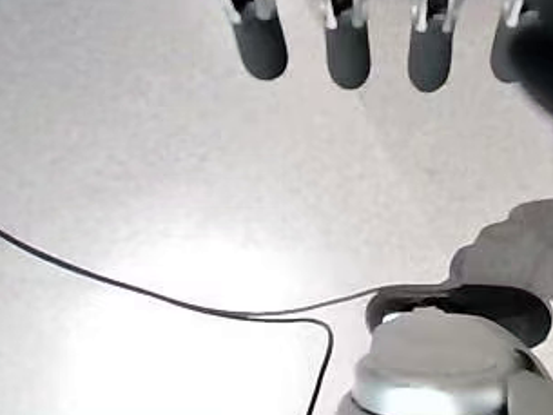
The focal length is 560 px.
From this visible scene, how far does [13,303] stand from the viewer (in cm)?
66.9

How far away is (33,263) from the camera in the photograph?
26.48 inches

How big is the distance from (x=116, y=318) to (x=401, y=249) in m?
0.317

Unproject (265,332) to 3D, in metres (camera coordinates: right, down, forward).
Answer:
(-0.012, 0.135, 0.604)

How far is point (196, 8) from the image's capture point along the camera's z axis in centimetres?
68.5

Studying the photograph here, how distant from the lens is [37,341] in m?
0.655

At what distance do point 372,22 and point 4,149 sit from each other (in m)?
0.431

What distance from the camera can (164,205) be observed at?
2.147 feet

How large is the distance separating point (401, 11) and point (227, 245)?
1.063 feet

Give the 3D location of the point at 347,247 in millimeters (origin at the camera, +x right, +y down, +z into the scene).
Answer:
(77, 43, 604)

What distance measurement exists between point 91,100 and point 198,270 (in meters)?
0.225

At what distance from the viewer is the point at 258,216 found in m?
0.631

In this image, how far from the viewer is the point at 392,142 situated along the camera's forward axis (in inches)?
24.18

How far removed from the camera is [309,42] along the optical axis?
0.653 m

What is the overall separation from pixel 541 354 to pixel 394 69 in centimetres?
35.2

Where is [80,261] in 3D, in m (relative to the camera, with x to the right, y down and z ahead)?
(-0.207, 0.062, 0.662)

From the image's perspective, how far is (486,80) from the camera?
23.70 inches
